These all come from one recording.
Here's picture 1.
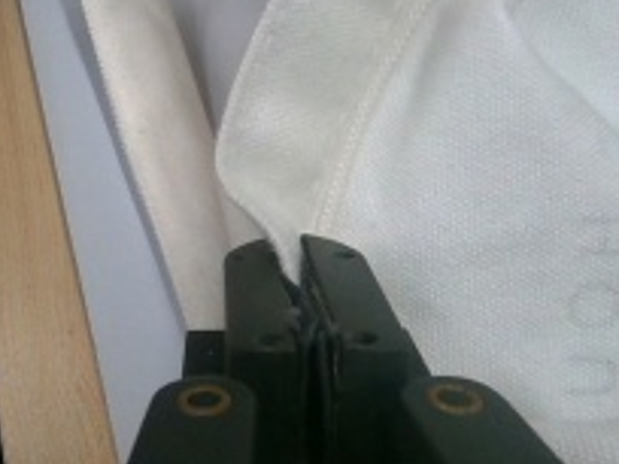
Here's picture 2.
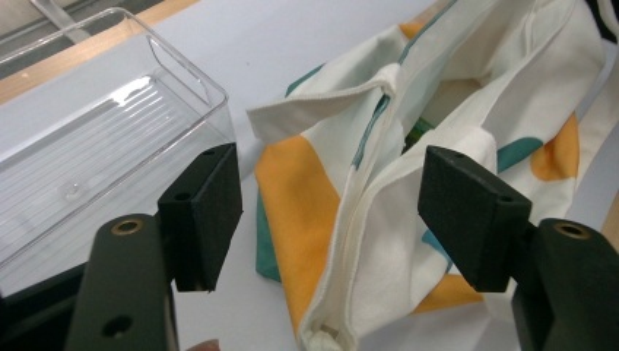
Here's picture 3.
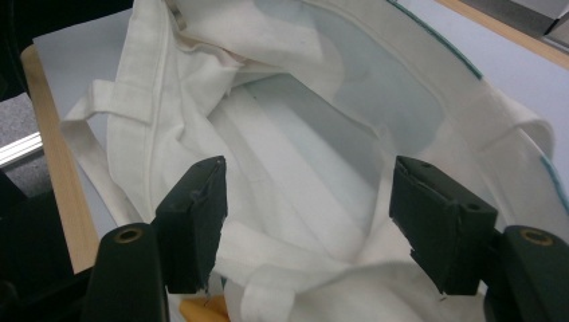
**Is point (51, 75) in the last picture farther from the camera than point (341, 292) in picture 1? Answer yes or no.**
Yes.

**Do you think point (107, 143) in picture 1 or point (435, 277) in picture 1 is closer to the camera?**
Point (435, 277) in picture 1.

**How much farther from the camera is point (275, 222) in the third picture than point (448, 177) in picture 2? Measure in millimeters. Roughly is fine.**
150 millimeters.

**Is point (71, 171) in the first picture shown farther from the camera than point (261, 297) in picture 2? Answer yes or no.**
No.

